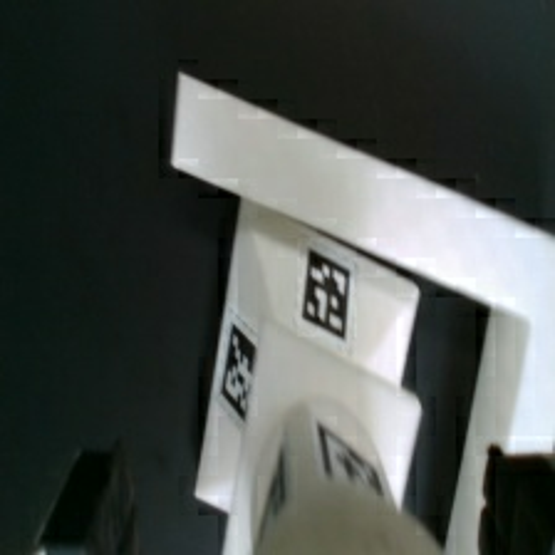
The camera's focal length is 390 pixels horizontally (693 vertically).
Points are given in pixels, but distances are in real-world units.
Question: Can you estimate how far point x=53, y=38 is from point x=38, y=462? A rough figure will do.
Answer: The distance is about 0.12 metres.

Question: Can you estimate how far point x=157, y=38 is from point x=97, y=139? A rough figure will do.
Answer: The distance is about 0.04 metres.

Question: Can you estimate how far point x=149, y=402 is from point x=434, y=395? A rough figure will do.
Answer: The distance is about 0.14 metres.

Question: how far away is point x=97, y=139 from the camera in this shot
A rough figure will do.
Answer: Around 0.18 metres.

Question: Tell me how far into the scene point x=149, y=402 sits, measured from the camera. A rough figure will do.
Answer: Approximately 0.19 metres.

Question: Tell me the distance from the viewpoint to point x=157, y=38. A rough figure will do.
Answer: 0.18 metres from the camera.

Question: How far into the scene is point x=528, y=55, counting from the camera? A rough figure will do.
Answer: The camera is 0.18 metres from point x=528, y=55.

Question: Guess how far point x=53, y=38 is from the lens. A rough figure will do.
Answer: Roughly 0.18 metres.

